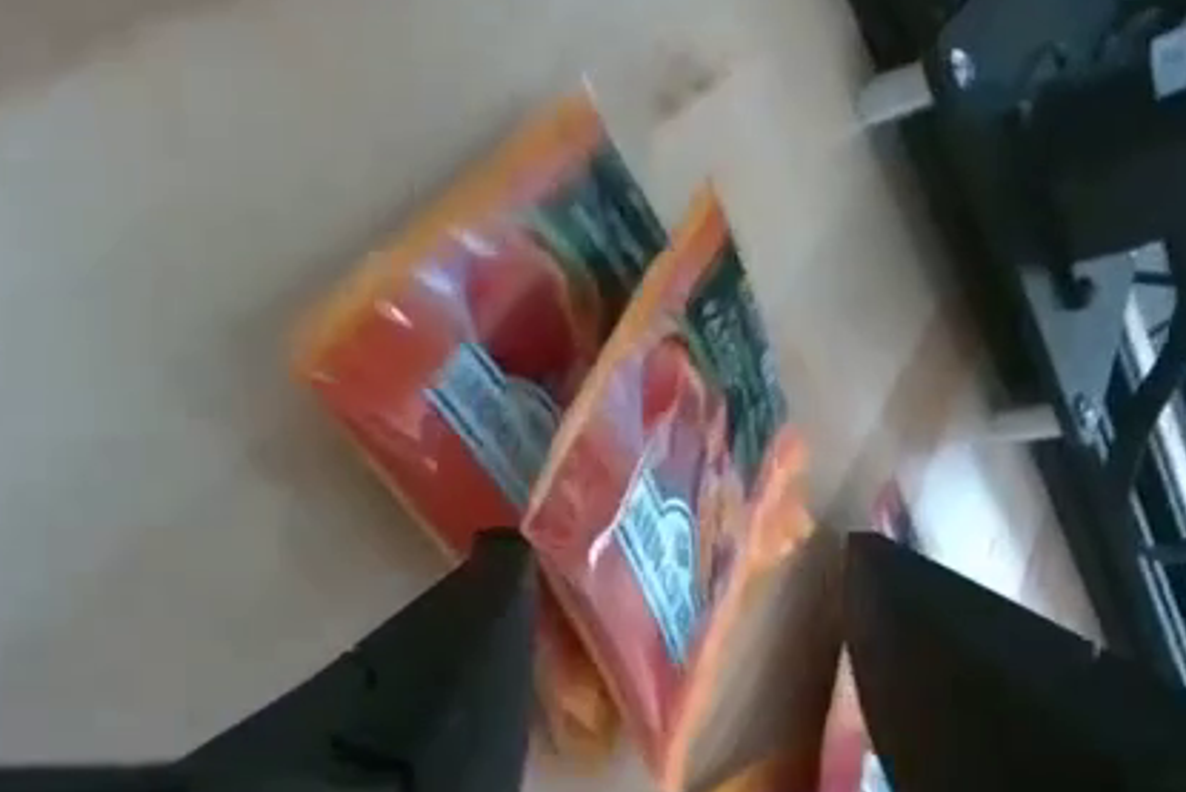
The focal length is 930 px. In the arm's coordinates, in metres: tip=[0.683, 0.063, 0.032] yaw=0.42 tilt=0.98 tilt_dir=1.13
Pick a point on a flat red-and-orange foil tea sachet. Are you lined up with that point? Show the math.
Flat red-and-orange foil tea sachet: pixel (667, 504)
Spot straight below the gripper: (592, 567)
Offset right in the picture ~ 0.017 m
Offset up in the picture ~ 0.009 m
Picture right, in the arm's axes = (cos(yaw), sin(yaw)) = (cos(0.42), sin(0.42)) = (0.913, 0.408)
Picture up, in the arm's axes = (-sin(yaw), cos(yaw)) = (-0.408, 0.913)
Move = offset right * picture right + offset up * picture up = 0.017 * (0.913, 0.408) + 0.009 * (-0.408, 0.913) = (0.012, 0.015) m
Goal = tip + move = (0.683, 0.063) + (0.012, 0.015) = (0.695, 0.078) m
Distance to move = sqrt(0.012**2 + 0.015**2) = 0.019 m
Lined up (within 0.02 m)? 0.019 < 0.02, so yes
